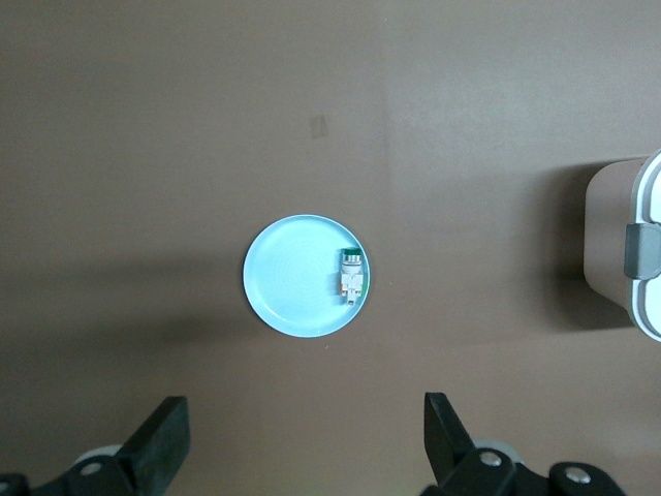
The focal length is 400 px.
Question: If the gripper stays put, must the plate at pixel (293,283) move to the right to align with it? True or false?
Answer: true

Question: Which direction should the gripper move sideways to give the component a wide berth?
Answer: left

